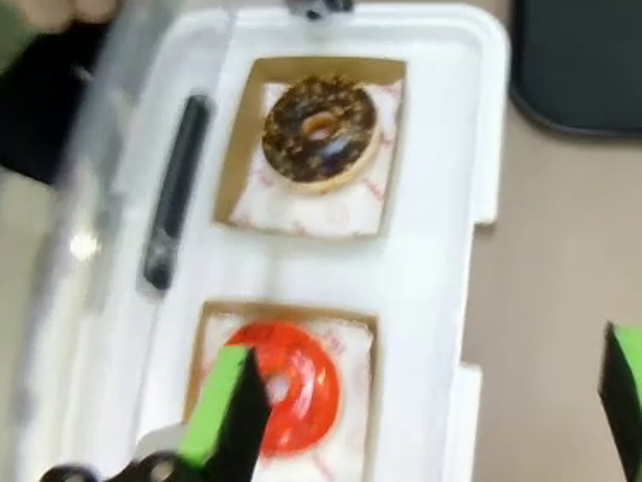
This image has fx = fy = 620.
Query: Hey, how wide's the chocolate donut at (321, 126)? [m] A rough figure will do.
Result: About 0.09 m across.
